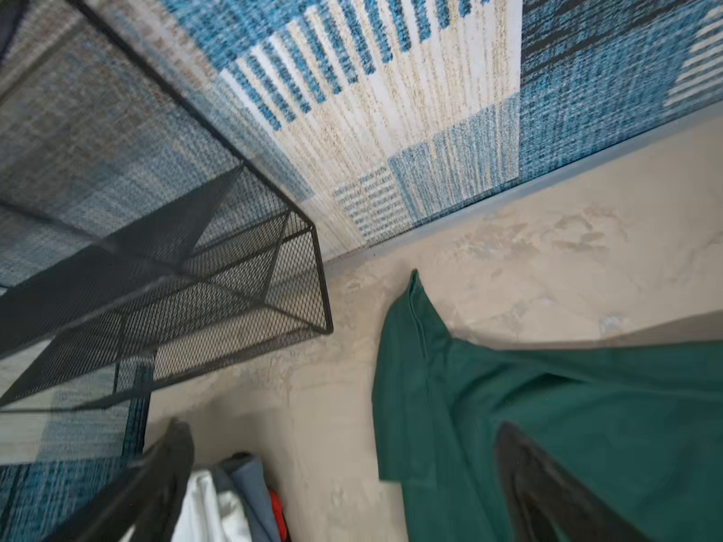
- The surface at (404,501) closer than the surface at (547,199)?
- Yes.
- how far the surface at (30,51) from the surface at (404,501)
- 0.416 m.
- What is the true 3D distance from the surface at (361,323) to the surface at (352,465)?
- 0.140 m.
